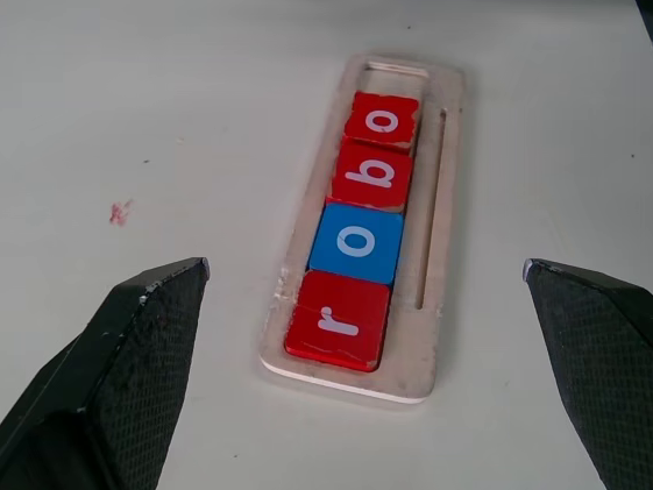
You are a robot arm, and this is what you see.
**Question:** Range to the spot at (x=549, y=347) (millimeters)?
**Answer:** 92mm

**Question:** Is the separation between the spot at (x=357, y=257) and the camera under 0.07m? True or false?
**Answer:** false

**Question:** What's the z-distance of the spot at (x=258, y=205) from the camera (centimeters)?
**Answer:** 19.0cm

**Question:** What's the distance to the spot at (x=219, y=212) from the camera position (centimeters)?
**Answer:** 18.8cm

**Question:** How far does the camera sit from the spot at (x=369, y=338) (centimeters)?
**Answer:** 15.0cm

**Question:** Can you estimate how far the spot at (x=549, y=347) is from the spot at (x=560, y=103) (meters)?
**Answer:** 0.177m

